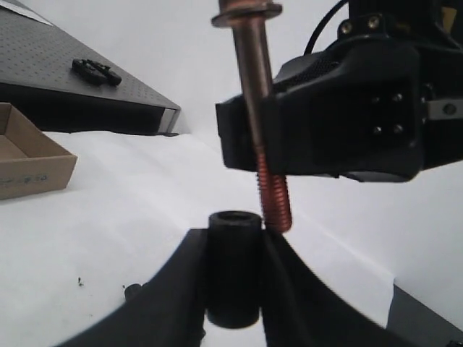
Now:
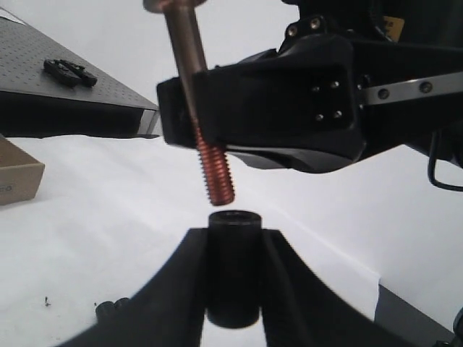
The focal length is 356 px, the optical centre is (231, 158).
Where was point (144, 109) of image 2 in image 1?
[165, 108]
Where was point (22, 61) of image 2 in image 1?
[51, 60]
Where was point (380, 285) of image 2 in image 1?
[395, 285]
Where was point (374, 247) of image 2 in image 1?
[389, 248]
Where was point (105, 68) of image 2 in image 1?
[128, 68]
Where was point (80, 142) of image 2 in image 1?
[106, 138]
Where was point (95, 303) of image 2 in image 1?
[124, 286]
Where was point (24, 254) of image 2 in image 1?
[59, 238]
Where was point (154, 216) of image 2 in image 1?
[175, 209]
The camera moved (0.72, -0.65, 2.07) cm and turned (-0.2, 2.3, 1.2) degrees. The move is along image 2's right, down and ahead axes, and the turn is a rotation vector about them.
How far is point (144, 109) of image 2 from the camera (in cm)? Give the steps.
Match in image 1: (165, 108)
Lens distortion: small
Without the rotation = (165, 108) rotated by (0.2, -2.3, -1.2) degrees = (149, 108)
Shift in x = 149 - 144 = 5 px, too small to triangulate
Depth by eye: about 88.8 cm
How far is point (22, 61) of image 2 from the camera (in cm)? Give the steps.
Match in image 1: (51, 60)
Lens distortion: small
Without the rotation = (51, 60) rotated by (0.2, -2.3, -1.2) degrees = (30, 61)
Shift in x = 30 - 22 = 8 px, too small to triangulate
Depth by eye: about 75.1 cm
